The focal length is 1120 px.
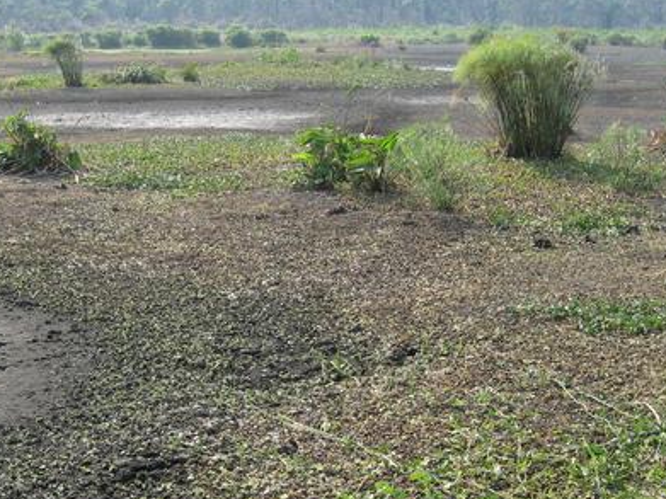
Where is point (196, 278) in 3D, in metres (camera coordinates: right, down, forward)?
(-0.92, 0.20, 7.57)

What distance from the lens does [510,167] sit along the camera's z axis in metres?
11.7

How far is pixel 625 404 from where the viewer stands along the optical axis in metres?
5.09

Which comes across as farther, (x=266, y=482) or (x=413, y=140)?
(x=413, y=140)

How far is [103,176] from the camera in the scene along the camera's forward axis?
11.7 m

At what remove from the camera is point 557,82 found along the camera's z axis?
11.8m

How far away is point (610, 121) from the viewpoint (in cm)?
1832

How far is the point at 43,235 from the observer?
8.81 m

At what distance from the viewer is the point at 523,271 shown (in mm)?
7661

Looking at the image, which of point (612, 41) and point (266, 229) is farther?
point (612, 41)

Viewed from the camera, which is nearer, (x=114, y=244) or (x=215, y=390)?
(x=215, y=390)

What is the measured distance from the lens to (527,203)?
989cm

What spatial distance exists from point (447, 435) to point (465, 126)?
40.8 ft

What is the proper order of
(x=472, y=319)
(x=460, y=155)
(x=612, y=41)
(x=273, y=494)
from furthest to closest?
(x=612, y=41) > (x=460, y=155) > (x=472, y=319) > (x=273, y=494)

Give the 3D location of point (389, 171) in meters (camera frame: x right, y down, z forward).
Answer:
(0.52, -0.73, 10.60)

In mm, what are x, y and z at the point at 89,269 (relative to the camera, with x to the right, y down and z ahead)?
(-1706, 140, 7775)

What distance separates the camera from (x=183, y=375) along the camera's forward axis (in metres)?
5.60

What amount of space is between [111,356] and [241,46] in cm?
5446

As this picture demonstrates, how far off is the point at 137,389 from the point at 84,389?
0.26 metres

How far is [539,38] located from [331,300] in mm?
6636

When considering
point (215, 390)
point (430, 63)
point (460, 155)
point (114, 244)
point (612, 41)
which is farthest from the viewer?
point (612, 41)

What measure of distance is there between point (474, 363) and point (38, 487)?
7.79 ft

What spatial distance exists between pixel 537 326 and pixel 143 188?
5.75 m
